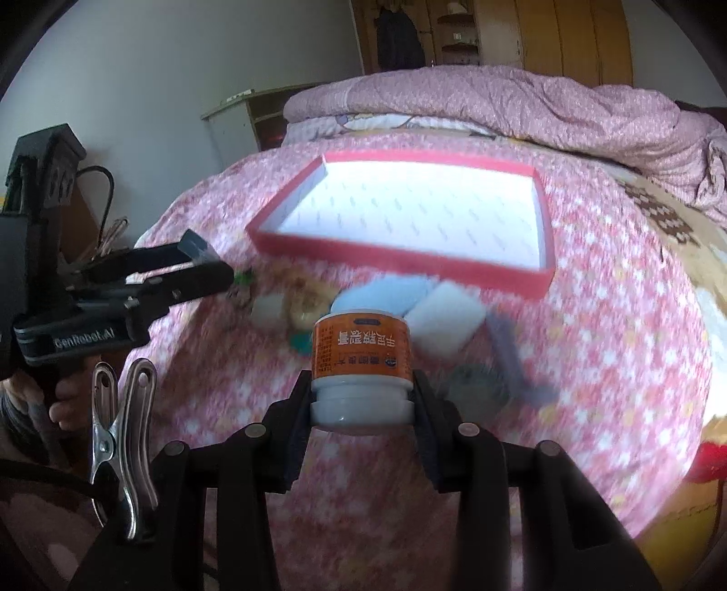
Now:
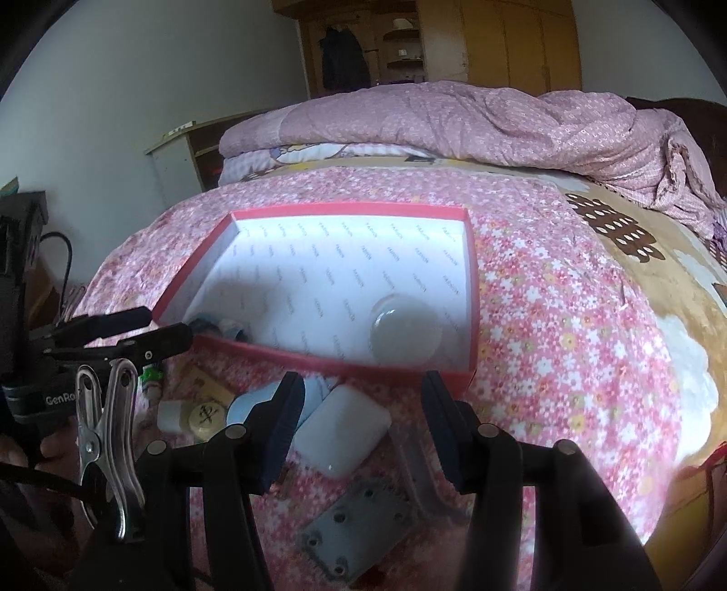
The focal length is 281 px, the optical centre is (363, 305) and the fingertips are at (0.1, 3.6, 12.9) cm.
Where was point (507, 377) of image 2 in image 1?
[573, 295]
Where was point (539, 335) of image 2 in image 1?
[596, 267]
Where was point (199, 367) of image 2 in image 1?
[296, 273]
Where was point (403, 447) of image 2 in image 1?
[497, 337]
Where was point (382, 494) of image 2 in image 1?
[479, 377]
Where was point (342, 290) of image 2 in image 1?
[434, 218]
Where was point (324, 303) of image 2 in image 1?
[419, 226]
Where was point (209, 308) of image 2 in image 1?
[306, 227]
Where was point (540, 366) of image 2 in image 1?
[598, 291]
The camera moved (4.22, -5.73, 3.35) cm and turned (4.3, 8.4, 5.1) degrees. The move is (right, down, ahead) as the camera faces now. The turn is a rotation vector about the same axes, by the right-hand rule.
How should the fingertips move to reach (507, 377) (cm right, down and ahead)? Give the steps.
Match in image 1: (573, 295)
Lens distortion: too large to triangulate
Estimated depth ≈ 17.0 cm
Right of the camera ≈ 9.8 cm
Down from the camera ≈ 4.9 cm
From the fingertips = (right, down, depth) - fingertips = (9.8, 4.9, 17.0) - (0.1, 3.6, 12.9) = (9.7, 1.3, 4.1) cm
Would the fingertips close on that exact spot? no
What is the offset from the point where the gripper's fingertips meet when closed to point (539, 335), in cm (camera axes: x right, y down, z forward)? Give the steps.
Match in image 1: (596, 267)
Lens distortion: too large to triangulate
Estimated depth ≈ 17.8 cm
Right of the camera ≈ 13.0 cm
Down from the camera ≈ 2.2 cm
From the fingertips = (right, down, depth) - fingertips = (13.0, 2.2, 17.8) - (0.1, 3.6, 12.9) = (12.9, -1.4, 4.9) cm
Would the fingertips close on that exact spot? no
